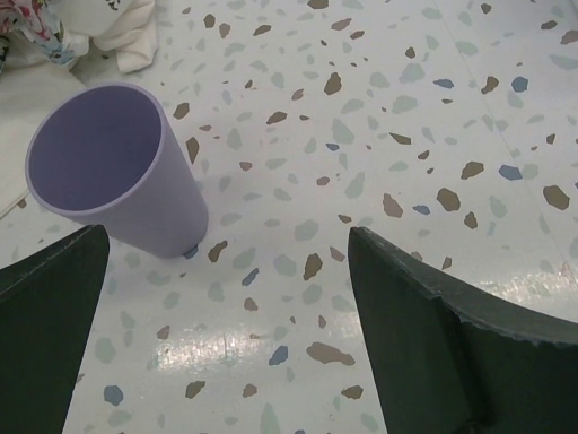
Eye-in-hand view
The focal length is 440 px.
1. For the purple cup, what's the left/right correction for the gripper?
92 millimeters to the left.
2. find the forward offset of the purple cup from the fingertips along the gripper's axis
128 millimeters.
